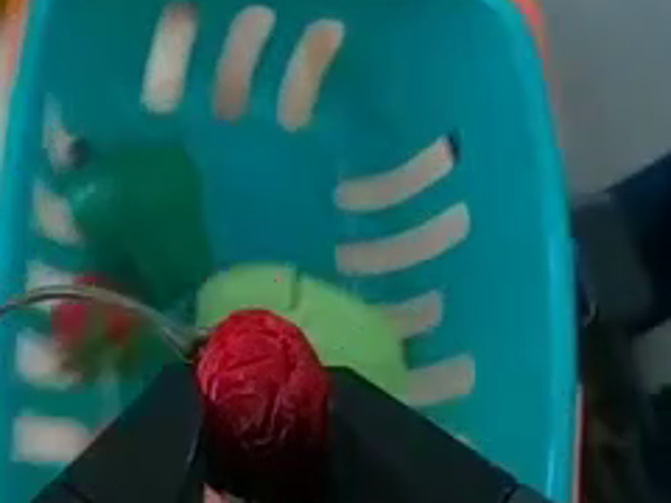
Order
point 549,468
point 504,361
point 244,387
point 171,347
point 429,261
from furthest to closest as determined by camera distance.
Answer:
1. point 429,261
2. point 171,347
3. point 504,361
4. point 549,468
5. point 244,387

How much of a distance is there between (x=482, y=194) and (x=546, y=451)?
90mm

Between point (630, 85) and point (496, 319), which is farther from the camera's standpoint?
point (630, 85)

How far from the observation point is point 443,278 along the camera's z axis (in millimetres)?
332

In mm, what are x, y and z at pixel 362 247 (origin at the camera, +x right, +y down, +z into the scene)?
(9, -2, 366)

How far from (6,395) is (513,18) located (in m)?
0.196

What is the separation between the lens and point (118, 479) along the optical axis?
0.238 ft

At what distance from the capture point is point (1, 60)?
1.124 ft

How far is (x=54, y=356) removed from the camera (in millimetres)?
301

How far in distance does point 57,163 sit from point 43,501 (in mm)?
263

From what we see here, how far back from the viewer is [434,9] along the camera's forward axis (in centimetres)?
31.6

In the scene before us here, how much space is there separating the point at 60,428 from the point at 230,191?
11.4 centimetres

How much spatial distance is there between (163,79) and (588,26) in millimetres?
1384

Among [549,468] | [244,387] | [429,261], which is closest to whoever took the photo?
[244,387]

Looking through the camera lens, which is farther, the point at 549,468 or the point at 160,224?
the point at 160,224

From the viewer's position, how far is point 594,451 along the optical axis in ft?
1.181

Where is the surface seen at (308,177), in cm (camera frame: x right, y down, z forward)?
(-1.2, -3.0, 37.0)

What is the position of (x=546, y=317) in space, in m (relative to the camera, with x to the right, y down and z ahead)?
(0.059, 0.019, 0.271)

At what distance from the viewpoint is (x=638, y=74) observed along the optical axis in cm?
160.7

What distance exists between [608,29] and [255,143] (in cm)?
138.3

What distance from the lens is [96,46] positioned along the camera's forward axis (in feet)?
1.028

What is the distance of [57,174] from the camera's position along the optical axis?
0.312 meters

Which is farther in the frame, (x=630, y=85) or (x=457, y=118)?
(x=630, y=85)
